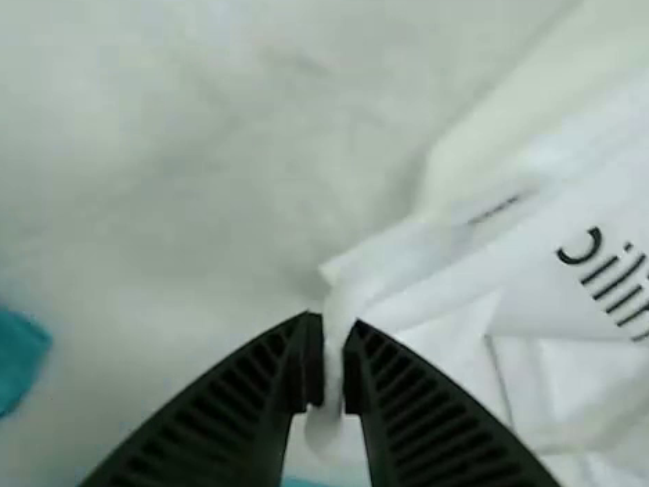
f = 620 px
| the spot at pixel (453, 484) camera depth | 85 millimetres. |
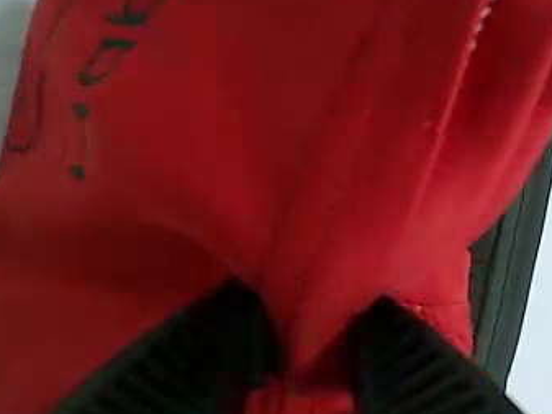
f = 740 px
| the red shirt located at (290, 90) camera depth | 122 millimetres. |
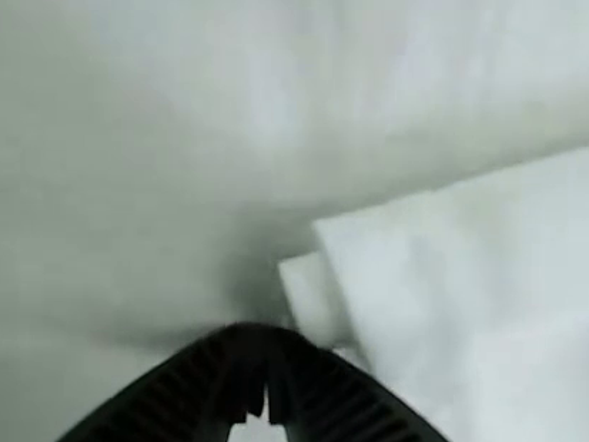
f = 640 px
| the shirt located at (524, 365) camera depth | 150 millimetres. |
